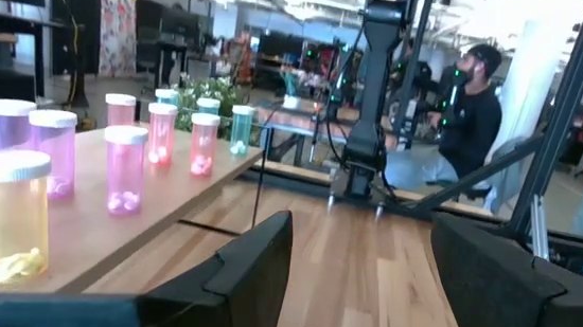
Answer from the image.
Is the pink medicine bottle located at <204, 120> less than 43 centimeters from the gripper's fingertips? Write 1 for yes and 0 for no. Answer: 1
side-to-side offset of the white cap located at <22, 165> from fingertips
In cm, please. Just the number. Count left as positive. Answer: 15.4
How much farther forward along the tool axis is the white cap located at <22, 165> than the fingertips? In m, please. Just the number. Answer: 0.050
